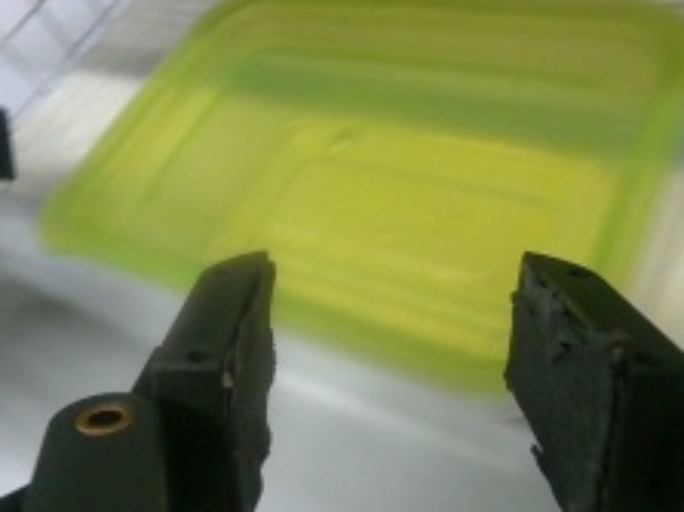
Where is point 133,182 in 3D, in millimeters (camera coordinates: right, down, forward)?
(-83, -29, 265)

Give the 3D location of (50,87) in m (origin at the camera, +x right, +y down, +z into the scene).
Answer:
(-0.143, -0.082, 0.325)

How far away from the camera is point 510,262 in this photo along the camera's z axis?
0.194 m

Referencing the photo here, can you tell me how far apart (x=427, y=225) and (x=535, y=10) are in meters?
0.094

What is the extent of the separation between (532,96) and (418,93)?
0.040m

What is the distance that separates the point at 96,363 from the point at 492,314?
14.0 centimetres

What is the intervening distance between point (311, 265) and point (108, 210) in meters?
0.096

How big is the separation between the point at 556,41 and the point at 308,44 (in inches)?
3.91

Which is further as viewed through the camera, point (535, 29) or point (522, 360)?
point (535, 29)

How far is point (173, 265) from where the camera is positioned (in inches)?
9.39

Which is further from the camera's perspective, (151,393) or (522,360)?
(522,360)

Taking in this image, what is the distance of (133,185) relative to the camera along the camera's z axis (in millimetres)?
264

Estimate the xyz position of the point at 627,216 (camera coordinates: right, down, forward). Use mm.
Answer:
(80, -11, 190)

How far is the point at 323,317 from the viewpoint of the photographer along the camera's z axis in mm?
206

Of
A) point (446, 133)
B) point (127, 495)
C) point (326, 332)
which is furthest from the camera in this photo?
point (446, 133)

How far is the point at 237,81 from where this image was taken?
280 millimetres

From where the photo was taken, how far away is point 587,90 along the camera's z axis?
0.719 feet

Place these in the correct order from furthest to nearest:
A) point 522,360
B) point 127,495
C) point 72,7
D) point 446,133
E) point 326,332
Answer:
point 72,7, point 446,133, point 326,332, point 522,360, point 127,495

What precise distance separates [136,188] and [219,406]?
8.09 inches

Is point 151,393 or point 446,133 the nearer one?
point 151,393

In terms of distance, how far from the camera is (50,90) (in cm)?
32.3

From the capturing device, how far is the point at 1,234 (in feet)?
0.960

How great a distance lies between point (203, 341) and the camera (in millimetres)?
79
